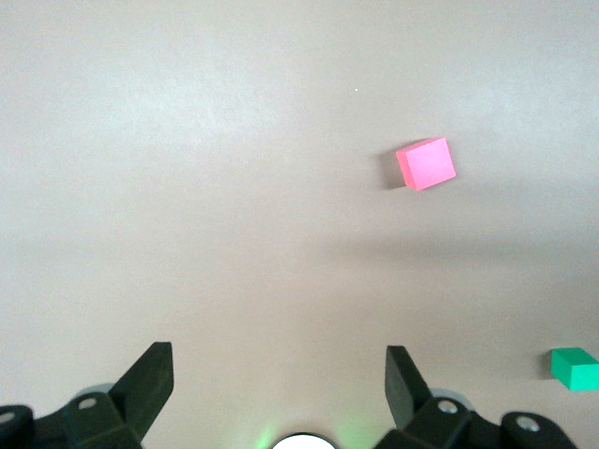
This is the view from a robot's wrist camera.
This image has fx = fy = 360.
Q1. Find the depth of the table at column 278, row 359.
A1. 665 millimetres

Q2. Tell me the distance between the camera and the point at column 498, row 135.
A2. 565 millimetres

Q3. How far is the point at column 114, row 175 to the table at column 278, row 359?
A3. 428 millimetres

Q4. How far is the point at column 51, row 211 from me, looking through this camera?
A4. 611 millimetres

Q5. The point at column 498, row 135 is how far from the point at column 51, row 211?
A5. 744 millimetres

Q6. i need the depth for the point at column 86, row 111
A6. 572 millimetres

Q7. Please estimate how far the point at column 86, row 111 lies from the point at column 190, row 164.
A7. 182 millimetres

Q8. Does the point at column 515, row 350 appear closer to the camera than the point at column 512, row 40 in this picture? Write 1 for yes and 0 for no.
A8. 0

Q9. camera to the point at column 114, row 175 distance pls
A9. 594 millimetres

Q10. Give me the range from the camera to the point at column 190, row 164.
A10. 587 millimetres

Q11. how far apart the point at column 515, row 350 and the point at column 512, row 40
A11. 518 millimetres

